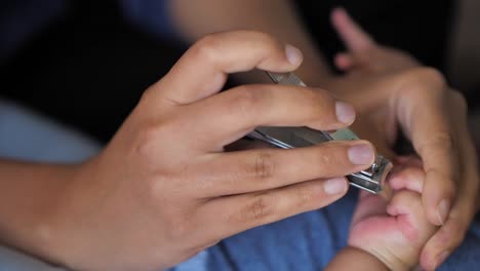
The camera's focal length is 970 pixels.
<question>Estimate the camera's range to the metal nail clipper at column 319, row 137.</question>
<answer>41.7 cm</answer>
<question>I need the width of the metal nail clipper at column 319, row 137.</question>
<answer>1.7 cm</answer>
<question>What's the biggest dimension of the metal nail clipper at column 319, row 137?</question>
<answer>6.9 cm</answer>
